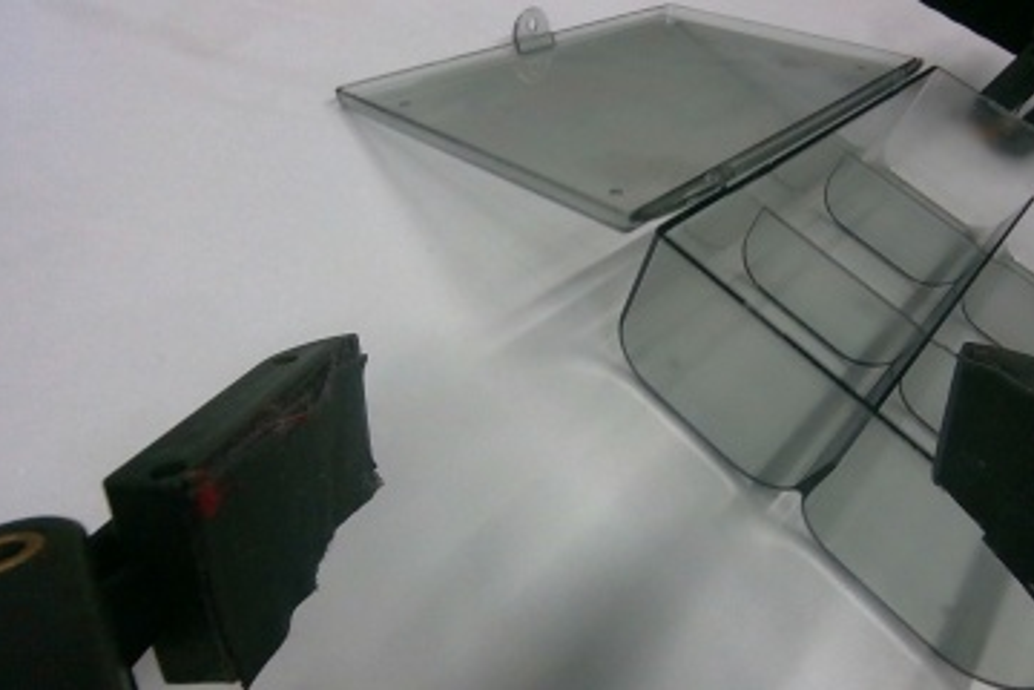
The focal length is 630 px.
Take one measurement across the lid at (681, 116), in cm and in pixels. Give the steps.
Real span: about 14.7 cm
Edges: (386, 123), (849, 113)
Apparent span = sqrt((849 - 386)^2 + (123 - 113)^2) = 463 px
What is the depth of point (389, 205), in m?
0.18
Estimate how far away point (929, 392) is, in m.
0.19
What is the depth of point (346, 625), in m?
0.12
